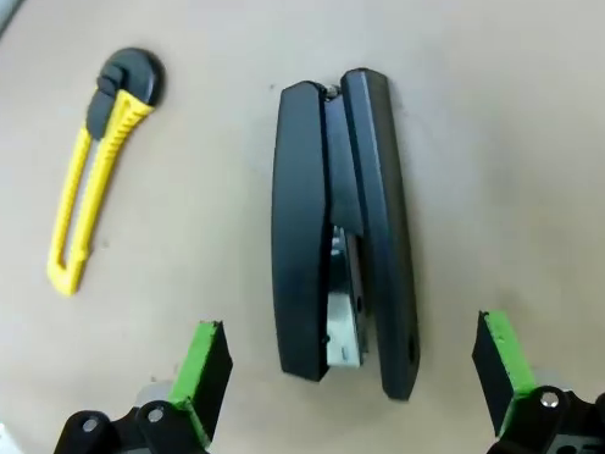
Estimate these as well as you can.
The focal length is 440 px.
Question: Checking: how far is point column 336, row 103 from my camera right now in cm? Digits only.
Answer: 14.3

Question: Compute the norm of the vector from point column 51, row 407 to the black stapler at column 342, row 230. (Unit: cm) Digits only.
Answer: 27.9

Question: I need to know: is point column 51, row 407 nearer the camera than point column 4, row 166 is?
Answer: No.

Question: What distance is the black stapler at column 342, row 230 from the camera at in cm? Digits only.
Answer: 15.4

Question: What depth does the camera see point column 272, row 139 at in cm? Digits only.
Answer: 17.7

